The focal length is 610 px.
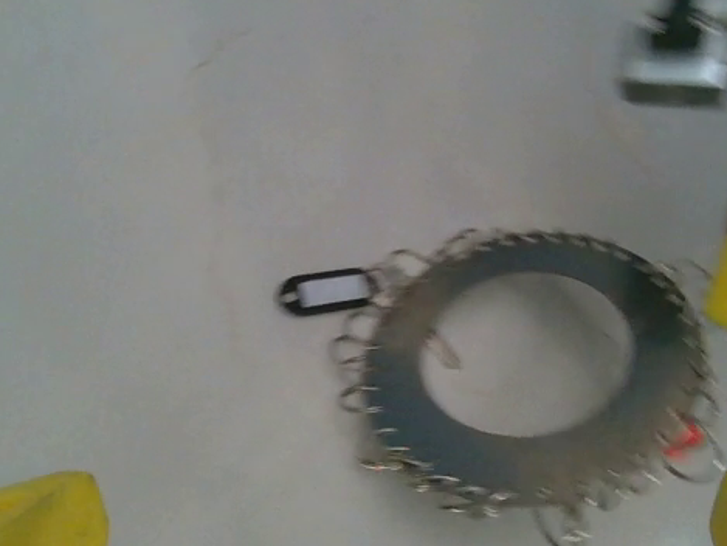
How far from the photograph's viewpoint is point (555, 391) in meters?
0.285

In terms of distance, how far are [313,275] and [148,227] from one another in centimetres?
8.4

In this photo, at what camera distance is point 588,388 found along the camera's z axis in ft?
0.946

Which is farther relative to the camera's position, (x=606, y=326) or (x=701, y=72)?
(x=606, y=326)

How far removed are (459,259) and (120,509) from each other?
18.1 centimetres

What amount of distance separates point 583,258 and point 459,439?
105 mm

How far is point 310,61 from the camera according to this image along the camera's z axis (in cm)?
38.1

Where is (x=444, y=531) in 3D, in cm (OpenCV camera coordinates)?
(3.3, 10.5, 24.5)

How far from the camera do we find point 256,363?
0.892ft

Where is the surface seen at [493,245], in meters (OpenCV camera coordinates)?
(0.064, -0.013, 0.297)

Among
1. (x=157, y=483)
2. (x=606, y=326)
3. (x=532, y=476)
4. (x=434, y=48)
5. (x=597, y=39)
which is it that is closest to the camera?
(x=532, y=476)

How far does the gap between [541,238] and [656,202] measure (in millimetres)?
121

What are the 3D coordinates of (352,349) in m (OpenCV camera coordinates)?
(-0.005, 0.035, 0.281)

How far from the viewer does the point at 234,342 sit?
0.276m

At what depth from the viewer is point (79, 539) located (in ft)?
0.299

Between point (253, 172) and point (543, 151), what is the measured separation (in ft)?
0.577

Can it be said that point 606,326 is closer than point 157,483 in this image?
No

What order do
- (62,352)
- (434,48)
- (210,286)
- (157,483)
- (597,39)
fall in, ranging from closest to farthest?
(157,483)
(62,352)
(210,286)
(434,48)
(597,39)

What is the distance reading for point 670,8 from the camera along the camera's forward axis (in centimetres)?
22.1

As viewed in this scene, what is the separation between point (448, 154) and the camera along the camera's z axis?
14.05 inches

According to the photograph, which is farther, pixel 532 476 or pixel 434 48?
pixel 434 48

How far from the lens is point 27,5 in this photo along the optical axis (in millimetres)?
370

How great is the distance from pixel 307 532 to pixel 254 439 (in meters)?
0.043
